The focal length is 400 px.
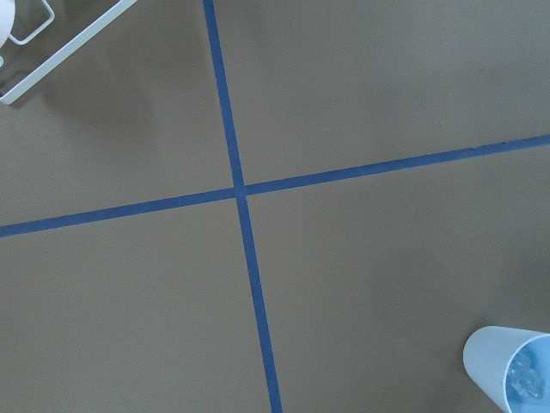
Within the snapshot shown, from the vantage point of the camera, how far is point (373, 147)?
15.36 inches

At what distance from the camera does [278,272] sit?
378 millimetres

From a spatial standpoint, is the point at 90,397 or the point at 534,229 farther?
the point at 534,229

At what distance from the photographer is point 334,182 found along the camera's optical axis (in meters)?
0.386

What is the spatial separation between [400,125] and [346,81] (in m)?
0.069

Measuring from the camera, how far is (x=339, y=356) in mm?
373

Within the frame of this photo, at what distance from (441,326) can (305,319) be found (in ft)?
0.425

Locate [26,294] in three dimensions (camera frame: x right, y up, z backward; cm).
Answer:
(-23.1, -7.9, -36.9)

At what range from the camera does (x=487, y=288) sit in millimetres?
383

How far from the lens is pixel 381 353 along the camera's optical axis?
375mm

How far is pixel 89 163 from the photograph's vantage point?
380mm

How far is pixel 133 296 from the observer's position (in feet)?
1.219

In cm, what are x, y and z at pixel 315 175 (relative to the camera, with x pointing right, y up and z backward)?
(3.9, 3.3, -38.6)

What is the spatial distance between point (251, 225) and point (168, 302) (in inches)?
4.11

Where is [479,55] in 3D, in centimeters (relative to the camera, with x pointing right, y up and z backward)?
(20.6, 15.4, -40.1)

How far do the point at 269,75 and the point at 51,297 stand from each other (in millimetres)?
293

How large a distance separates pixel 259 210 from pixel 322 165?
2.96 inches

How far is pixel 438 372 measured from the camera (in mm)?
376

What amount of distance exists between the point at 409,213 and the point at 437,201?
1.20 inches
